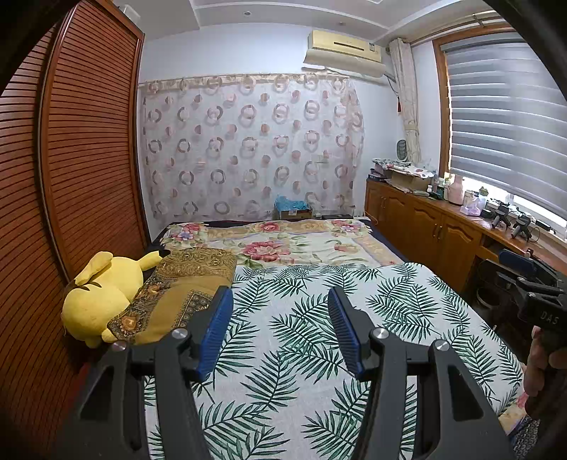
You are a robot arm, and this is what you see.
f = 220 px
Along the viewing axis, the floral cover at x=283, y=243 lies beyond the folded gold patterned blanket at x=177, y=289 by 0.9 m.
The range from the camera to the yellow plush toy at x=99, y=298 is 0.5 m.
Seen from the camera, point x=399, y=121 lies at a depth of 2.0 m.
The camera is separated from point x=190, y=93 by 1.6 m.
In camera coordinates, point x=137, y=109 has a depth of 1.5 m.
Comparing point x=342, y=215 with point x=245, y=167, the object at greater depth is point x=342, y=215.
